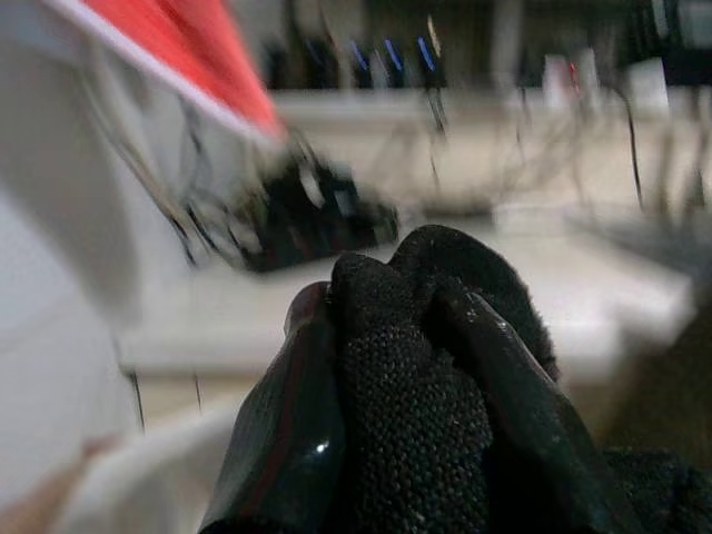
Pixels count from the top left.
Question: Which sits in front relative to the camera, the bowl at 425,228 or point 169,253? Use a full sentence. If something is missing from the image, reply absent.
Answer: absent

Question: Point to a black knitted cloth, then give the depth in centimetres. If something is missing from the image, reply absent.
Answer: 412,334, 7.2 cm

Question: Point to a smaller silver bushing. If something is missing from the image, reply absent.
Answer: absent

